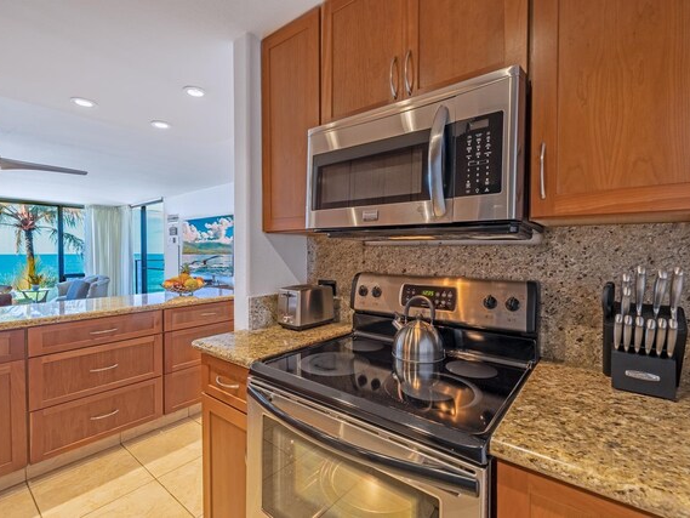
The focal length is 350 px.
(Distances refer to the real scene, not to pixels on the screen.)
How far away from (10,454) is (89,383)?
45 cm

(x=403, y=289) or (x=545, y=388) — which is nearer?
(x=545, y=388)

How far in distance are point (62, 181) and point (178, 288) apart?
3.54 meters

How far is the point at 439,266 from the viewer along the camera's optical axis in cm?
146

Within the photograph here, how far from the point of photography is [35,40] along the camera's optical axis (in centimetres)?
160

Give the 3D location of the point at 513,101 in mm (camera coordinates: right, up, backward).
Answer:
(451, 420, -936)

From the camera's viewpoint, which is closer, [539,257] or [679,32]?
[679,32]

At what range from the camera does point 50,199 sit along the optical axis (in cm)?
654

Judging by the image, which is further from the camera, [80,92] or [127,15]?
[80,92]

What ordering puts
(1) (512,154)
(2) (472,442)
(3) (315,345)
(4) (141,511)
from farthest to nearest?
(4) (141,511)
(3) (315,345)
(1) (512,154)
(2) (472,442)

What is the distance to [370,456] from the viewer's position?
0.85 metres

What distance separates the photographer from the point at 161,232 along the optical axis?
682 centimetres

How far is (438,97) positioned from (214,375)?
1.29 m

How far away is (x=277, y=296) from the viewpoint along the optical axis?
173cm

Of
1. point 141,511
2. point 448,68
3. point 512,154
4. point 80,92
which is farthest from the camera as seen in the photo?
point 80,92

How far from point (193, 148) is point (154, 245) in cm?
453

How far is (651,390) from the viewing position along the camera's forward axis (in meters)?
0.87

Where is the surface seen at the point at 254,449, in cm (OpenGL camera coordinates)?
(-30, -63, -117)

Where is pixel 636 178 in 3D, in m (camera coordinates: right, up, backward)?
(0.69, 0.19, -0.82)

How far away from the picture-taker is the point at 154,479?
6.66 feet

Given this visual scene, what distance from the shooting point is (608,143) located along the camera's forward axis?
856 mm

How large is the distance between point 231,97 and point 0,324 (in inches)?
69.3

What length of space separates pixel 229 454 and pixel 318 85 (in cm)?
148
